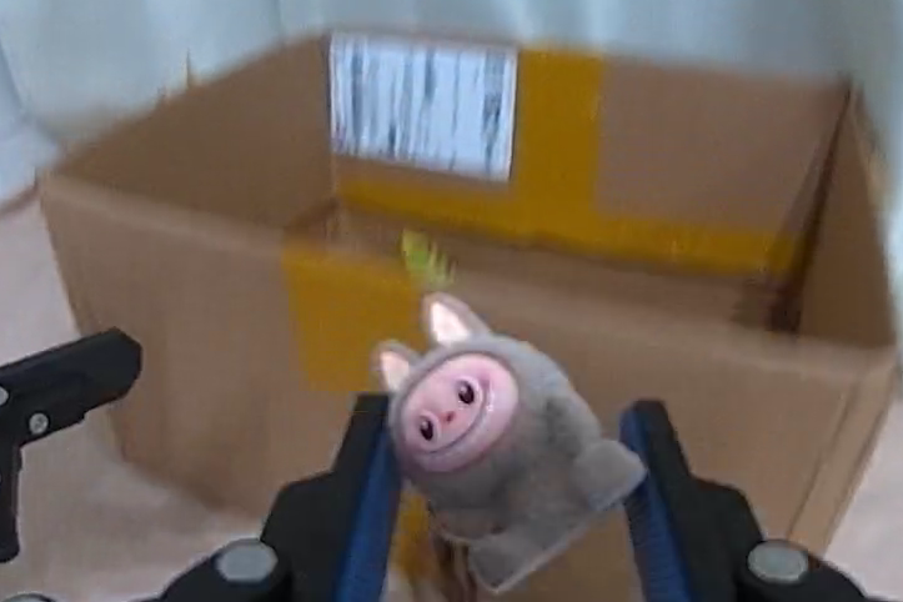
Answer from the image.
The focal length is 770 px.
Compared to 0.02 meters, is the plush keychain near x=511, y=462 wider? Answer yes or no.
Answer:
Yes
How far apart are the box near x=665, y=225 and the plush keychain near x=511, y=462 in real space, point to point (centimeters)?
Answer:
36.8 centimeters
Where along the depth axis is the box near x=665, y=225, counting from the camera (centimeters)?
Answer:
45.8 centimeters
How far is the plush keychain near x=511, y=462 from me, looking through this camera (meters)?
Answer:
0.103 meters
